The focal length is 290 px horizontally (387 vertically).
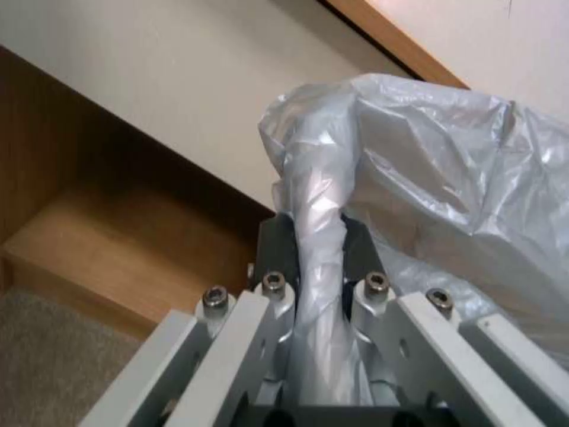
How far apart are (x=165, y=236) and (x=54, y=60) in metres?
0.27

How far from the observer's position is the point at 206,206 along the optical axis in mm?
549

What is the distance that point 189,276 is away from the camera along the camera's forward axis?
44.6 centimetres

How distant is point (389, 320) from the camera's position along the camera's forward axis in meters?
0.09

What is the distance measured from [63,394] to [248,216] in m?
0.35

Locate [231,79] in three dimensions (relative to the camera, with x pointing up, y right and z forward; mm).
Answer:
(78, -41, 221)

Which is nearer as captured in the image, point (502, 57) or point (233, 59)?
point (233, 59)

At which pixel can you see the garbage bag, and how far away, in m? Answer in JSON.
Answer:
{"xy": [320, 237], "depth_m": 0.110}

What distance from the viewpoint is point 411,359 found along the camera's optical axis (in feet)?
0.26

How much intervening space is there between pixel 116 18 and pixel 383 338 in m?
0.24

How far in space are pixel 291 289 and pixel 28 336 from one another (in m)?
0.43

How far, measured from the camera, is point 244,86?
8.76 inches

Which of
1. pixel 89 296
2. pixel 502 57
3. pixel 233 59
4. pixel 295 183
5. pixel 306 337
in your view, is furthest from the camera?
pixel 502 57

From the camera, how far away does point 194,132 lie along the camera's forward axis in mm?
245

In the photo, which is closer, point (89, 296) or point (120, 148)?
point (89, 296)

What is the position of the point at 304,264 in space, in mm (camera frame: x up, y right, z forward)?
(-14, 7, 107)

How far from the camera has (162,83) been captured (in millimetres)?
228

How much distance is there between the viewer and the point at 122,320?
38.3cm
